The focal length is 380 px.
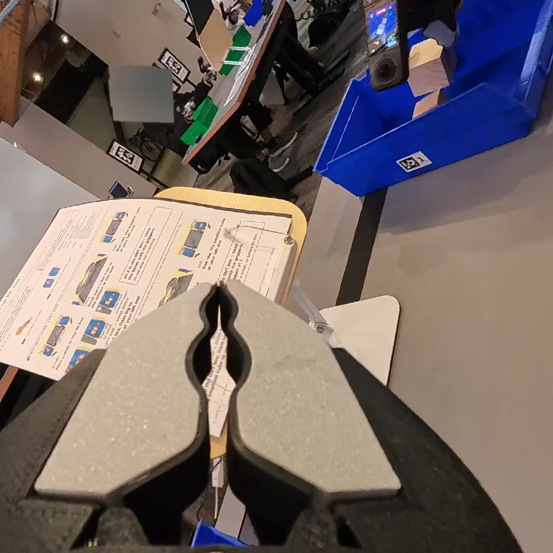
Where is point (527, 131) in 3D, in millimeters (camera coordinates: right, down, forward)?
(287, -167, 523)

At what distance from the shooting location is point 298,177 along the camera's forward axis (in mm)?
2780

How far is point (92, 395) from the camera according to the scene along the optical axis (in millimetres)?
73

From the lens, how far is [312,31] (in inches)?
154.84

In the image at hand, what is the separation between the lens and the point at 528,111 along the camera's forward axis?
497 mm

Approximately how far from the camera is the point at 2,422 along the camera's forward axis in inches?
47.41

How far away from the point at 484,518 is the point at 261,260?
416 mm

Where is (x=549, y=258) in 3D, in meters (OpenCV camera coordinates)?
(0.261, -0.013, 0.423)

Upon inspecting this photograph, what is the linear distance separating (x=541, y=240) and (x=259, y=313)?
431 mm

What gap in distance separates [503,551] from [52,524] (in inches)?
2.67

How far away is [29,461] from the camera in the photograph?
0.058 m

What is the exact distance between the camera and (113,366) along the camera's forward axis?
0.267 feet

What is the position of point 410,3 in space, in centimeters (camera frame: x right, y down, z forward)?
(15.0, -32.1, 52.0)

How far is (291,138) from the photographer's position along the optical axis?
129.94 inches

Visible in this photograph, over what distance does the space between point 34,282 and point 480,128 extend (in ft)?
2.114

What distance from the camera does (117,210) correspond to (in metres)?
0.549
